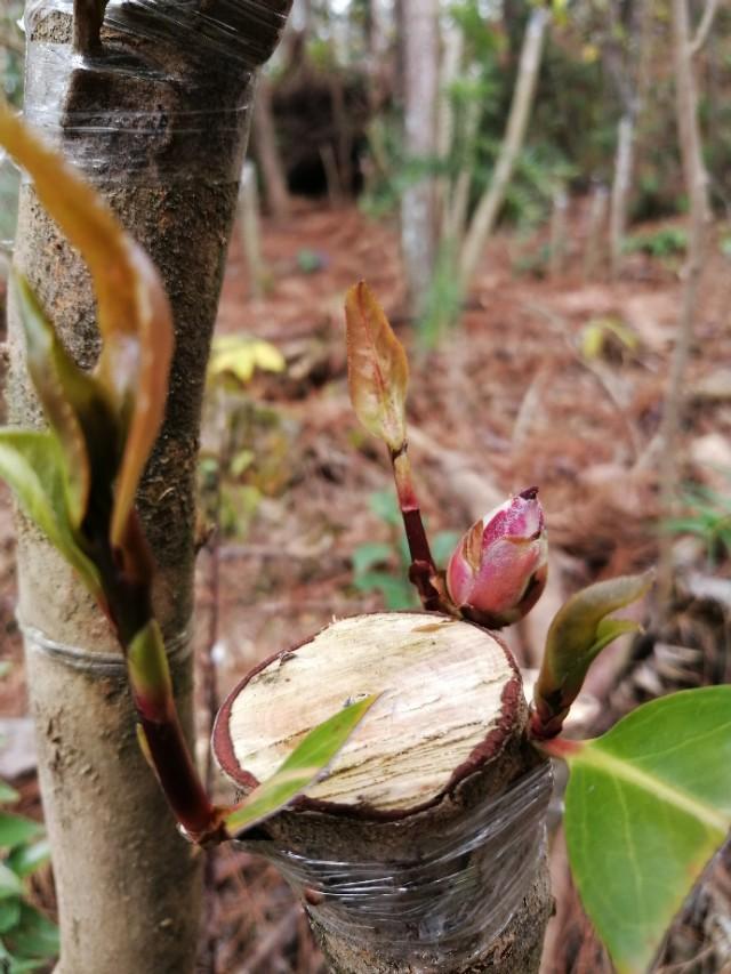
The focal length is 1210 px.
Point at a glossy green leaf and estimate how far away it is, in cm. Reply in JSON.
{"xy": [70, 407], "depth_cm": 13.7}
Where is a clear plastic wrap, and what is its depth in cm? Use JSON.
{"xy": [434, 880], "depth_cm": 17.6}
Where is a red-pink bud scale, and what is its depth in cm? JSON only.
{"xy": [501, 563], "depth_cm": 18.7}
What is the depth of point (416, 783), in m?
0.166
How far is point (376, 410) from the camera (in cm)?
19.9
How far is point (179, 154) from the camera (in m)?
0.187
